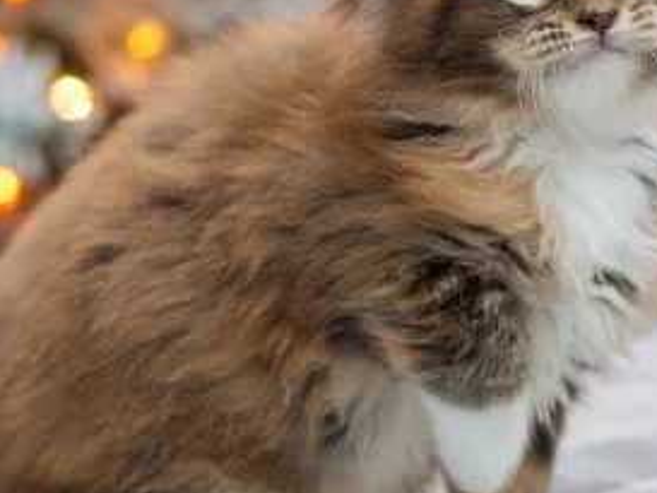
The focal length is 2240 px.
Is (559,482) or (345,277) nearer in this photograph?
(345,277)

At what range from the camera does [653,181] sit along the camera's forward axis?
184 cm

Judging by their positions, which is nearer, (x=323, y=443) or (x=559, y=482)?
(x=323, y=443)

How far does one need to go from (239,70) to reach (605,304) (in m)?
0.37

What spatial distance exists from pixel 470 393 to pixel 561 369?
11 centimetres

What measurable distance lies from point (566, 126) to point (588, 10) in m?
0.10

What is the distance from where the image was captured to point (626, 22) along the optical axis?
67.9 inches

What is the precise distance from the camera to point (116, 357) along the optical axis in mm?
1824

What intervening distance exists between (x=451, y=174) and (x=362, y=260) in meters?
0.10

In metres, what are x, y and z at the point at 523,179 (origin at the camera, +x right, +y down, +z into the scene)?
(0.15, -0.05, 1.75)

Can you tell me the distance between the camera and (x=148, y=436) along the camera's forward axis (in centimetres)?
182

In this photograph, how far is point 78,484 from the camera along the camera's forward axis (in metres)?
1.85

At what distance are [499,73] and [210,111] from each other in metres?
0.27

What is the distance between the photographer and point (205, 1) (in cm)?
357

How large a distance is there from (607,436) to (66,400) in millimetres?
779

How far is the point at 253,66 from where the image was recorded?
6.24 ft

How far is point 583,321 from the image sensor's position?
1.78 m

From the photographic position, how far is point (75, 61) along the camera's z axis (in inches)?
142

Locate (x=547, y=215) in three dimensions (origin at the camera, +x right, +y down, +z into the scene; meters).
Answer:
(0.17, -0.02, 1.74)

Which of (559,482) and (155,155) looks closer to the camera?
(155,155)

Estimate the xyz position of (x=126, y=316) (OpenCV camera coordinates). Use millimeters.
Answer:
(-164, 57, 1822)
